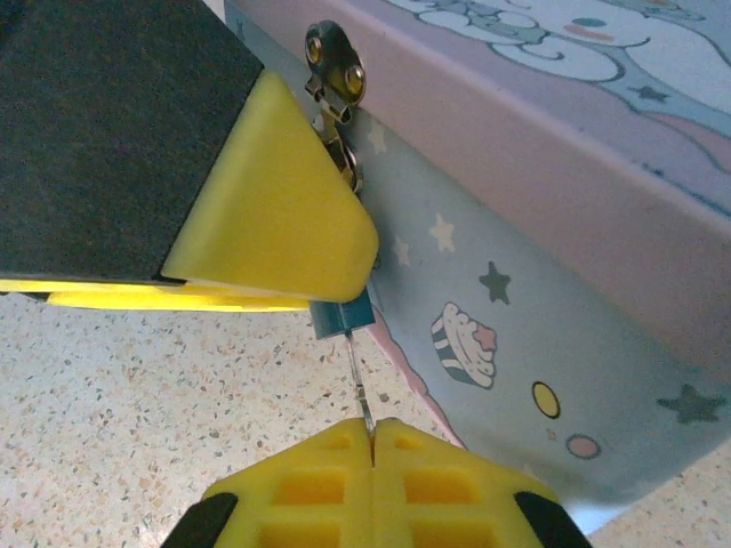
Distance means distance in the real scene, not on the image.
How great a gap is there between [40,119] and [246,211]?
0.03 m

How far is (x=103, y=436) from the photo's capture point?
190mm

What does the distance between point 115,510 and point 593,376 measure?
0.616 feet

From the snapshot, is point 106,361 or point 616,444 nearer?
point 616,444

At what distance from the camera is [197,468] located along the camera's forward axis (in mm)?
175

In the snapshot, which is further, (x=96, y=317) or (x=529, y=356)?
(x=96, y=317)

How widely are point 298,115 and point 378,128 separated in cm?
1.9

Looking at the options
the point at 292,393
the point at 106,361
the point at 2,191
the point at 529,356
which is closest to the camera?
the point at 2,191

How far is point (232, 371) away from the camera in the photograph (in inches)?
7.51

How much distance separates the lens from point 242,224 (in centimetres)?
6.5

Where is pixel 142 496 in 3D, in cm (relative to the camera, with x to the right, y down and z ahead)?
(-8.8, 8.6, 17.4)

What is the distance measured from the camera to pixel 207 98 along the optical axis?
62mm

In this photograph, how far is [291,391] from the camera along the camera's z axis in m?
0.18

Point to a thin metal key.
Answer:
[356,383]

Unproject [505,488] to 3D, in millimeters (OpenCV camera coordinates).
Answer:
(20, 30, 65)

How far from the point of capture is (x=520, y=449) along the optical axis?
8.4 cm

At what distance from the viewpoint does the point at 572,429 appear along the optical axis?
0.07 m

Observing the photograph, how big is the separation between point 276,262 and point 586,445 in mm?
57
